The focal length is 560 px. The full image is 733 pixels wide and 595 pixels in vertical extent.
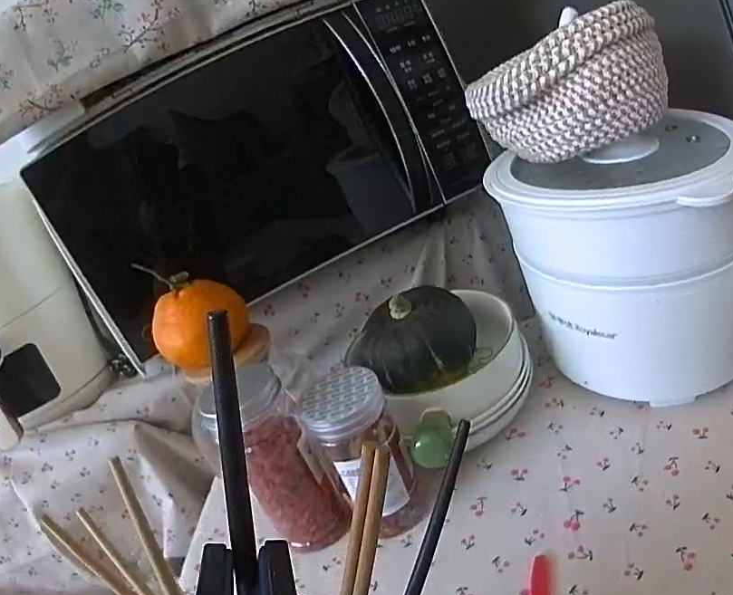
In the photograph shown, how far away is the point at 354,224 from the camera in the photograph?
58.7cm

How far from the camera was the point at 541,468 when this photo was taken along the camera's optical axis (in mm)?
395

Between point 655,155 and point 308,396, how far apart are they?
1.043ft

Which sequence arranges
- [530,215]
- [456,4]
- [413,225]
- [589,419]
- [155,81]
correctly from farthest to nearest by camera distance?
[456,4] > [413,225] > [155,81] > [589,419] > [530,215]

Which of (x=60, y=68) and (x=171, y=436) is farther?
(x=171, y=436)

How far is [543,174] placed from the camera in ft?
1.364

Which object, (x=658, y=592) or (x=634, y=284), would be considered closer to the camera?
(x=658, y=592)

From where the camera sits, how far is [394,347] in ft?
1.431

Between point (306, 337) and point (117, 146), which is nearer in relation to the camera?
point (117, 146)

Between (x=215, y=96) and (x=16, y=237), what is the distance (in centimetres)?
27.6

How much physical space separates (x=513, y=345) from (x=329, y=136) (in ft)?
0.900

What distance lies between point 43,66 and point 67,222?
156 millimetres

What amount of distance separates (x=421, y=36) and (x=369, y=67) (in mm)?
74

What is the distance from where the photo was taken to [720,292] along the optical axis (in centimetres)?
33.9

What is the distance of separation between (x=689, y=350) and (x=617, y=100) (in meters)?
0.180

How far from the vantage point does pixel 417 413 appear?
15.87 inches

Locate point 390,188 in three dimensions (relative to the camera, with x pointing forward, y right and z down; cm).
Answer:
(58.8, 2.8, -11.6)

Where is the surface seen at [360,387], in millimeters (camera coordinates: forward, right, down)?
(364, -4, 58)

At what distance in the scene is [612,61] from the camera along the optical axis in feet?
1.099

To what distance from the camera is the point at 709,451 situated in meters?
0.345

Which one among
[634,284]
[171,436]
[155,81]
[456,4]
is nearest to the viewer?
[634,284]

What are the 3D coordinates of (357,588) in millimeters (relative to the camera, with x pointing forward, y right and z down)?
(158, 0, 90)

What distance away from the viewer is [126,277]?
1.677 ft
